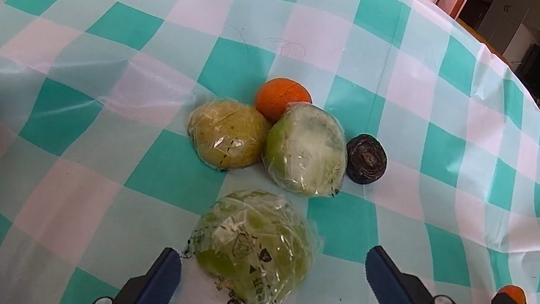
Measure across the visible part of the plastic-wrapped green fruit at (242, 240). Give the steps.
Real size ≈ 5.4 cm
Endpoints: (209, 208), (294, 289)
Apparent size = √((294 − 209)² + (289 − 208)²) = 117 px
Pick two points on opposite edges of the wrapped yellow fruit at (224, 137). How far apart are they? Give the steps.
Real size ≈ 4.8 cm
Endpoints: (214, 168), (237, 101)
Apparent size = √((237 − 214)² + (168 − 101)²) = 71 px
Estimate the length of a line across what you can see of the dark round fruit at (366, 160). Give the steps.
Real size ≈ 4.1 cm
Endpoints: (366, 185), (367, 134)
Apparent size = √((367 − 366)² + (185 − 134)²) = 51 px
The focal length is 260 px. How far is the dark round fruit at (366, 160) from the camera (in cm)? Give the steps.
Distance = focal length × real size ÷ apparent size = 260 × 4.1 ÷ 51 = 20.9 cm
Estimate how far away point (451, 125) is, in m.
0.230
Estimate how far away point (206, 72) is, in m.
0.207
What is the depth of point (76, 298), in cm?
8.7
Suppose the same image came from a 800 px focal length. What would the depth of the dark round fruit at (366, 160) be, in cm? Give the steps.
Distance = focal length × real size ÷ apparent size = 800 × 4.1 ÷ 51 = 64.3 cm
